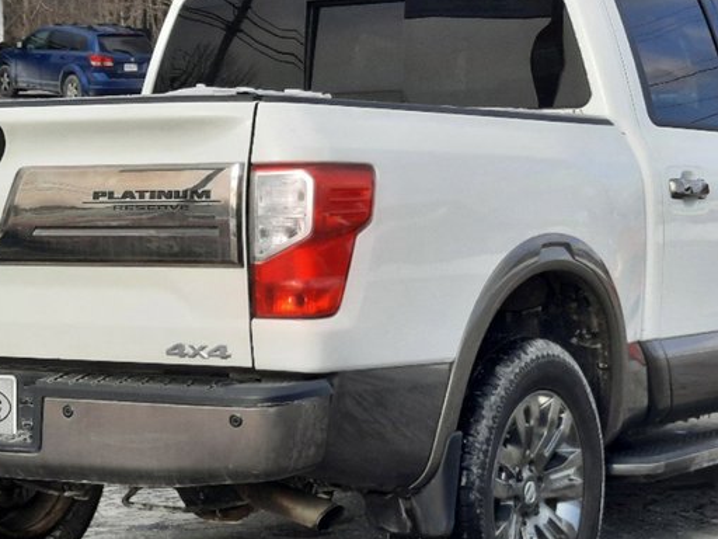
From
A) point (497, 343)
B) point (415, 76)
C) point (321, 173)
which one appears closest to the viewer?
point (321, 173)

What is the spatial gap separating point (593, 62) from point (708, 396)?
47.4 inches

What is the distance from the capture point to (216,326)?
416 cm

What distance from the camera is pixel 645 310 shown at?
5517 mm

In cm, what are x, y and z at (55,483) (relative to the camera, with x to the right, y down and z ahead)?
(-82, 58, 472)

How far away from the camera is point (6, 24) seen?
53911 mm

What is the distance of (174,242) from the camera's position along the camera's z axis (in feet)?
13.7

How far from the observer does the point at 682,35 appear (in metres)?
6.11

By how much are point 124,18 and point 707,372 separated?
44201 mm

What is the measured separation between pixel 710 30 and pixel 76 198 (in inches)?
112

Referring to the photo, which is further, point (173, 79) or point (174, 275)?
point (173, 79)

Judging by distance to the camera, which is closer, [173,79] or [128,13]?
[173,79]

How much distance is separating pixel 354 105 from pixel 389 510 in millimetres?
1026

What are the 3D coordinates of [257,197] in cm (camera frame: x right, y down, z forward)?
(-24, -17, 408)

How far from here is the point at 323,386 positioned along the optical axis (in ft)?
13.6

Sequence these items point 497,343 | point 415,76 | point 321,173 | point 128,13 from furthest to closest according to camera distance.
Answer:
point 128,13 → point 415,76 → point 497,343 → point 321,173

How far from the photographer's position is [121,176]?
4233 millimetres

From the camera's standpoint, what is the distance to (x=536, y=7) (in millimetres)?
5709

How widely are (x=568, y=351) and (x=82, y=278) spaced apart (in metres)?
1.69

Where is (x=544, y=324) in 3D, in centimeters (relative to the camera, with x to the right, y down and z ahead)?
(55, 17, 528)

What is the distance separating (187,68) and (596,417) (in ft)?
7.50

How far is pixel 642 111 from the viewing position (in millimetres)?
5616

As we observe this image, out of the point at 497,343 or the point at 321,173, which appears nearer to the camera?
the point at 321,173
